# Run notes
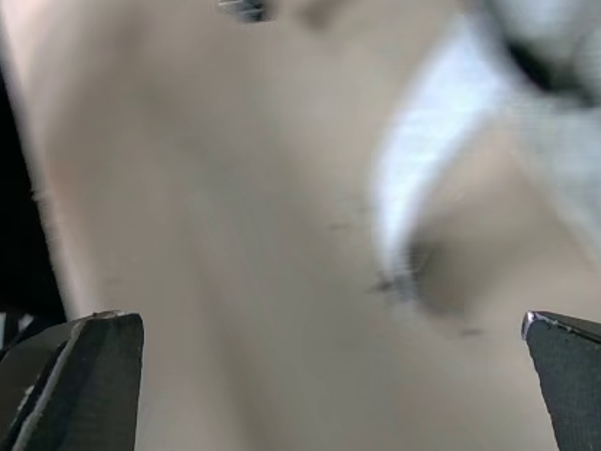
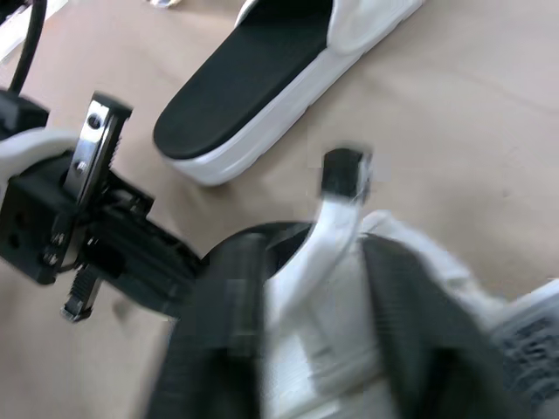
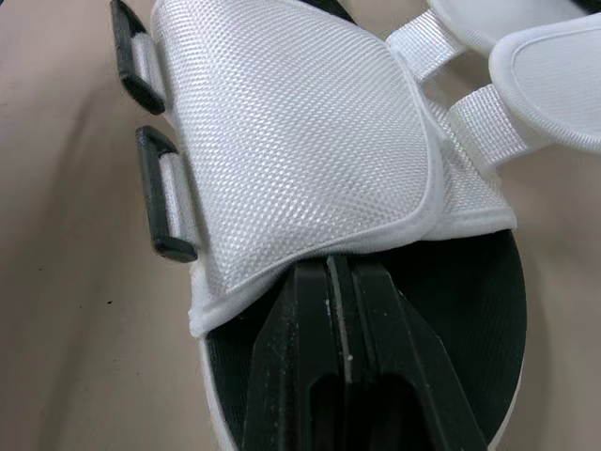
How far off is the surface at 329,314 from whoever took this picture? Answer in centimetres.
roughly 6.5 centimeters
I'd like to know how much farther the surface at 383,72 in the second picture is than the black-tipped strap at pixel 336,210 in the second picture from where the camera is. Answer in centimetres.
roughly 9.0 centimeters
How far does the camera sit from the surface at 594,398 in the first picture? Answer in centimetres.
roughly 8.1 centimeters
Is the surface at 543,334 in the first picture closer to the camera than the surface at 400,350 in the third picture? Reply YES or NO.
NO
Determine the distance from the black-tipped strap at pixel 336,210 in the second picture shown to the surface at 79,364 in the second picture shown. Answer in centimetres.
roughly 16.5 centimeters
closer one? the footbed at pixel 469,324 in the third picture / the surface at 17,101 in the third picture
the footbed at pixel 469,324 in the third picture
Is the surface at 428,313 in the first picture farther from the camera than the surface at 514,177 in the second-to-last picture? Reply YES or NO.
YES
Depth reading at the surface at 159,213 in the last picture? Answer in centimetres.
roughly 8.4 centimeters
